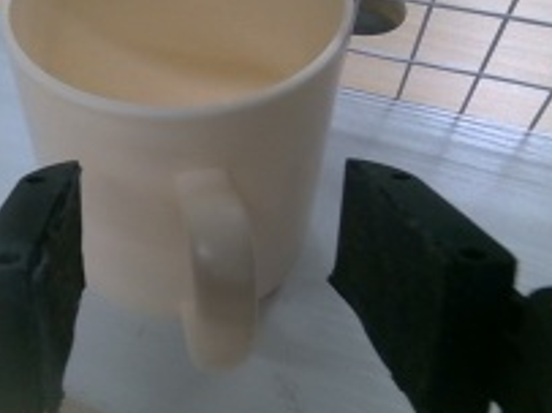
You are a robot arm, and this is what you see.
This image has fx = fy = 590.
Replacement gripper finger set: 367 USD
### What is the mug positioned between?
The mug is between the two dark gripper fingers.

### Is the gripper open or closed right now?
The gripper is open.

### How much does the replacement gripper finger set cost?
The replacement gripper finger set costs 367 USD.

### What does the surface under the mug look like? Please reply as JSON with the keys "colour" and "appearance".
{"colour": "light grey-white", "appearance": "flat"}

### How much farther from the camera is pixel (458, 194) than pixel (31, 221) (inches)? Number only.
5.8

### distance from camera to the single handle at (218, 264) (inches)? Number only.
4.4

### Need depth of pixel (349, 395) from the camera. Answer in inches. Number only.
6.9

